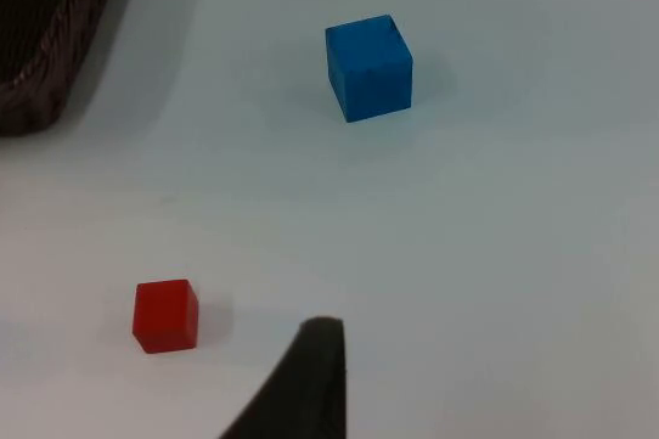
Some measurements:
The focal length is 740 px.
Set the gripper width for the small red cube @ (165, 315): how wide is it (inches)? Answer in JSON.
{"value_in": 1.4}
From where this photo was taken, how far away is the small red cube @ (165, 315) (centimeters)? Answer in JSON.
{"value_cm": 40.0}
